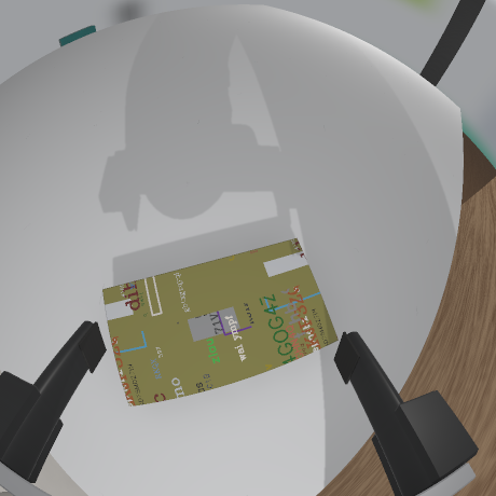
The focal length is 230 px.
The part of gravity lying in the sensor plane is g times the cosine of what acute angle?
65°

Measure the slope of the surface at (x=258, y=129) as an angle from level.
0°

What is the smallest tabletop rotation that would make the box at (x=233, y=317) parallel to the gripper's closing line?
19°

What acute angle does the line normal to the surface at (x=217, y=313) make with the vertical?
0°

